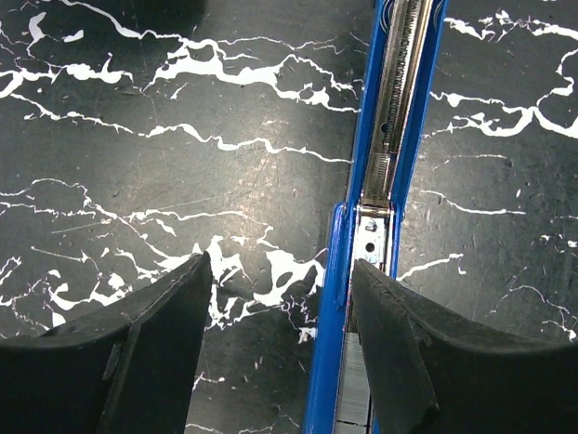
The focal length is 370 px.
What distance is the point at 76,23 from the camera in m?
0.189

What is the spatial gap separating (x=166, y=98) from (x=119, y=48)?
3.7cm

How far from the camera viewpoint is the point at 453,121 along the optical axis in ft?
0.615

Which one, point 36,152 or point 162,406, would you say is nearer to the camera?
point 162,406

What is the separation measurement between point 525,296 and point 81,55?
0.257 metres

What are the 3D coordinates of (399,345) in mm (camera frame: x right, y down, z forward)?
(27, 31, 87)

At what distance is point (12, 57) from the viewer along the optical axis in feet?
0.612

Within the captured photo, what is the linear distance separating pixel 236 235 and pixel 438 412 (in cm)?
12.8

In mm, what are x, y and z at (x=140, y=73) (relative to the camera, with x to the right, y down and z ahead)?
(-77, -74, 187)

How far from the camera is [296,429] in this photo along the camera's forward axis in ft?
0.559

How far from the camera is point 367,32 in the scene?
0.191 metres

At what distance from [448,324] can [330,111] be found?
0.132 meters

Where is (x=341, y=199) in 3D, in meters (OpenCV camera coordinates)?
(0.026, -0.009, 0.182)

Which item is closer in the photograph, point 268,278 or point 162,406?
point 162,406

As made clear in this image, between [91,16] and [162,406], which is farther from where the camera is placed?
[91,16]

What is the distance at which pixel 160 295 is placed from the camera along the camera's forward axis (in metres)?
0.100

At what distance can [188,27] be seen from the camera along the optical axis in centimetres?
19.0

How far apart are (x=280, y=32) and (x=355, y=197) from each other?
100mm

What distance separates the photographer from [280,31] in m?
0.191

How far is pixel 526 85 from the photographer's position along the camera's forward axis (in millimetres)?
190

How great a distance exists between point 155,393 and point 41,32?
198mm
